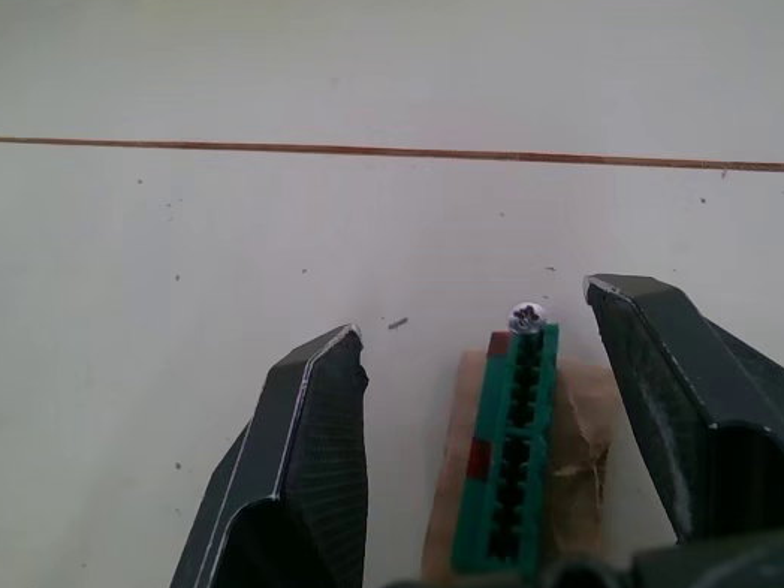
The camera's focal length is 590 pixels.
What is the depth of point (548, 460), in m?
0.096
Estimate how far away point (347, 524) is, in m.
0.080
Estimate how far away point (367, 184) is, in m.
0.154
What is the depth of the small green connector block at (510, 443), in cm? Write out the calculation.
Actual span ≈ 1.3 cm
Edges: (472, 440), (549, 447)
Span in pixels = √((549 - 472)² + (447 - 440)²) = 77 px
Distance from the camera = focal length × actual span / span in pixels = 590 × 1.3 / 77 = 10.0 cm
